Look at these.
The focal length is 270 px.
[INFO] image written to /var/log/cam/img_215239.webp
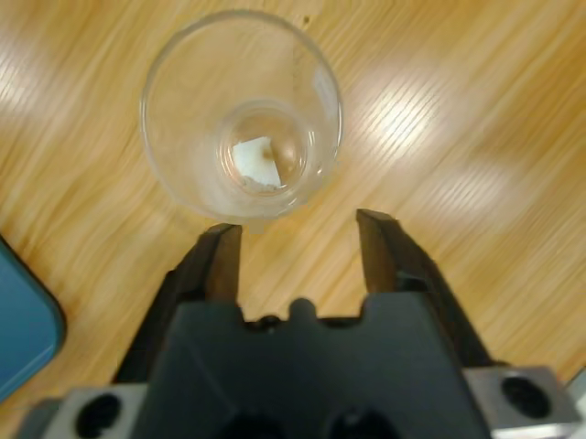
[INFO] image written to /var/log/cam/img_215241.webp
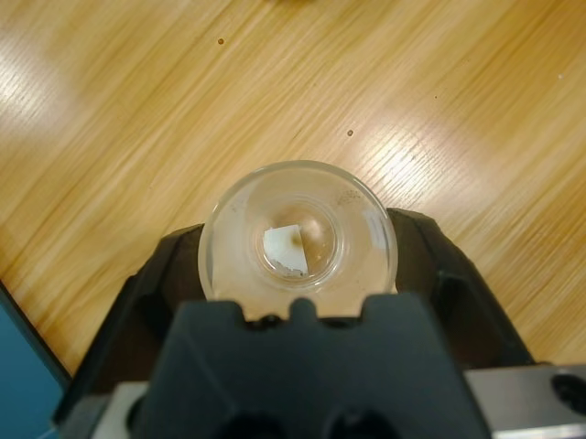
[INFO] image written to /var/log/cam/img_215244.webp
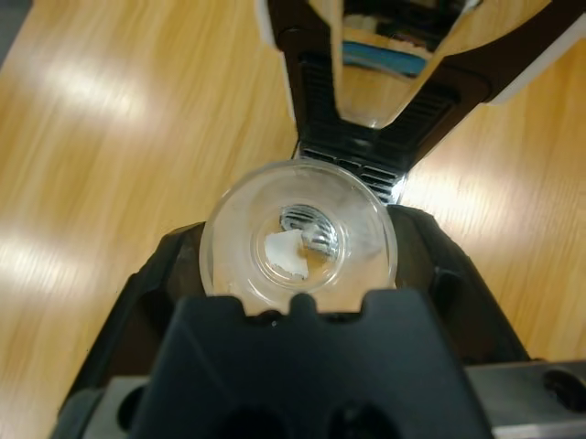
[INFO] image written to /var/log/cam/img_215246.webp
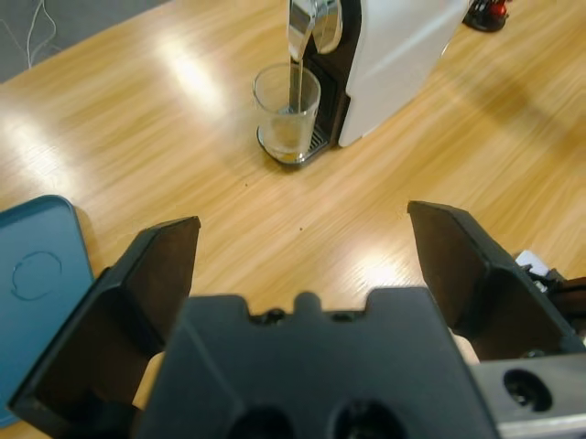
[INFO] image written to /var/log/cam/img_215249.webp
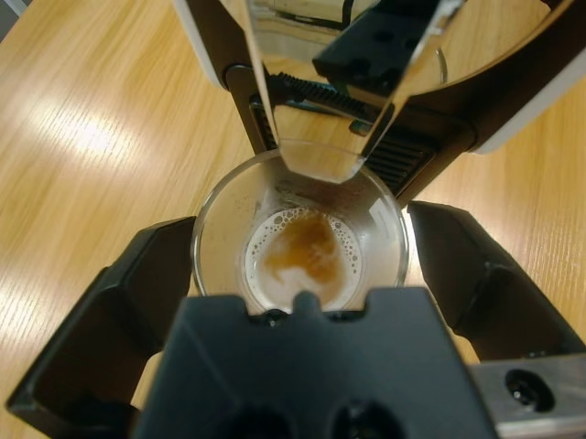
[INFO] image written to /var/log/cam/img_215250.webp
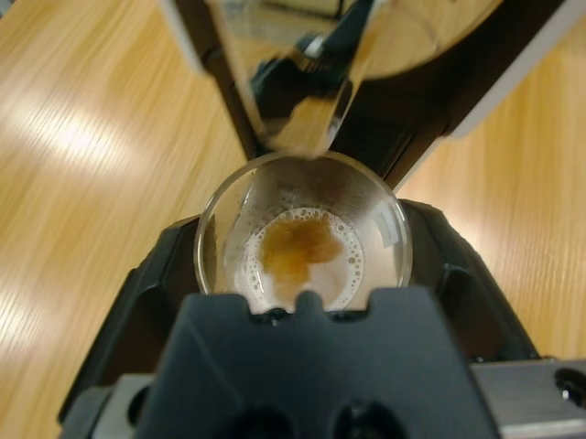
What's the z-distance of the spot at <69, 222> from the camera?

approx. 20.0 cm

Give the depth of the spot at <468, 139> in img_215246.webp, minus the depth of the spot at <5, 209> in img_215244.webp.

17.9 cm

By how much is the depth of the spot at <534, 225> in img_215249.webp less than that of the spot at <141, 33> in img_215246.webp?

24.1 cm

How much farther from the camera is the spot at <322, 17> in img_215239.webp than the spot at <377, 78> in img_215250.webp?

8.3 cm

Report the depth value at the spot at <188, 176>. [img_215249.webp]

approx. 21.3 cm

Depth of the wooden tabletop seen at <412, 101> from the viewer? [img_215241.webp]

approx. 17.3 cm

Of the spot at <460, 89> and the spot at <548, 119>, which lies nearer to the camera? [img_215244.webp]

the spot at <460, 89>

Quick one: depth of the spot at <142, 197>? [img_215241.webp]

approx. 17.4 cm

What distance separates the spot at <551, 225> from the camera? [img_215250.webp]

approx. 20.5 cm

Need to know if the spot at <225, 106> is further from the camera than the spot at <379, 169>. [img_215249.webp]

yes

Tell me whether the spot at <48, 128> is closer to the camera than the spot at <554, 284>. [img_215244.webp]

no

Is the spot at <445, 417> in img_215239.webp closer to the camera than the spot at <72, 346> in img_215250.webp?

yes

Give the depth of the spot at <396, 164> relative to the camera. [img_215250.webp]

approx. 11.6 cm

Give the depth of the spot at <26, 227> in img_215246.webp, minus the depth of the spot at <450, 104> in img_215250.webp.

24.3 cm

